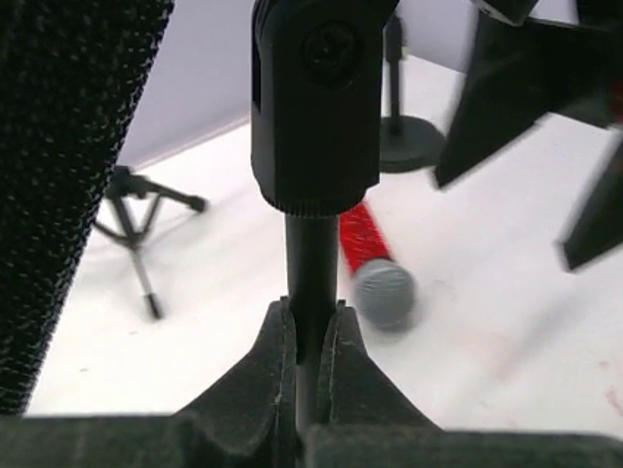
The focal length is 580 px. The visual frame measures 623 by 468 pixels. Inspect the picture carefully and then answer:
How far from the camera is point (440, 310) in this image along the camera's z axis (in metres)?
0.470

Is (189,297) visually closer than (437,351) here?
No

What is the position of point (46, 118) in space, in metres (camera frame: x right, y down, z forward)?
(-0.036, -0.016, 0.080)

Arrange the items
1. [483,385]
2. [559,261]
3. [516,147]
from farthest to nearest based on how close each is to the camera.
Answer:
[516,147], [559,261], [483,385]

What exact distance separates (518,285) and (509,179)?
0.162m

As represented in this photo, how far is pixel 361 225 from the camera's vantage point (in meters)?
0.511

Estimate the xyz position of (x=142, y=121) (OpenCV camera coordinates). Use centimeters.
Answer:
(-20.2, -13.5, 70.4)

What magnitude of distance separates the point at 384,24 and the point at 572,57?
0.206 metres

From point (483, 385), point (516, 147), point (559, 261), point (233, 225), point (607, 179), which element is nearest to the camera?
point (607, 179)

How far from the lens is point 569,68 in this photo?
0.874 ft

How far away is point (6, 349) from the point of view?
98mm

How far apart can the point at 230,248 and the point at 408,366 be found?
0.220 meters

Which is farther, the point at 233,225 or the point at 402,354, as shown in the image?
the point at 233,225

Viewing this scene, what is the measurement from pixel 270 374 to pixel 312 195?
0.033 metres

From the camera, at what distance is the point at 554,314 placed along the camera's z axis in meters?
0.451

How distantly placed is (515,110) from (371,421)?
24.4 cm

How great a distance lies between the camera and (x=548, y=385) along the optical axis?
0.402 m

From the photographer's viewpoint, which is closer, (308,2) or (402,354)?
(308,2)

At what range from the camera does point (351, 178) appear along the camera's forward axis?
0.107m

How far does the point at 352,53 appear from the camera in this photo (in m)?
0.094

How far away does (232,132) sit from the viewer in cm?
75.2

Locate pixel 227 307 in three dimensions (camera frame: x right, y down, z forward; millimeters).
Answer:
(-72, 64, 501)
